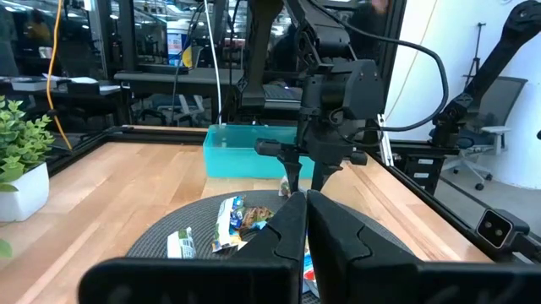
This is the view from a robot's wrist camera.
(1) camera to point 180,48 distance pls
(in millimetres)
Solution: roughly 1280 millimetres
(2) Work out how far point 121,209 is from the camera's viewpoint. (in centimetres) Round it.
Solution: roughly 43 centimetres
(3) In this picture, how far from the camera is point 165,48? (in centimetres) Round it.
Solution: roughly 126 centimetres
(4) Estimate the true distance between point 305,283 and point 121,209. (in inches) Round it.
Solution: roughly 12 inches
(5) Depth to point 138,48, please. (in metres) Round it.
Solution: roughly 1.05 metres
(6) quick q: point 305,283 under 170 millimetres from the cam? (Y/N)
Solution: N
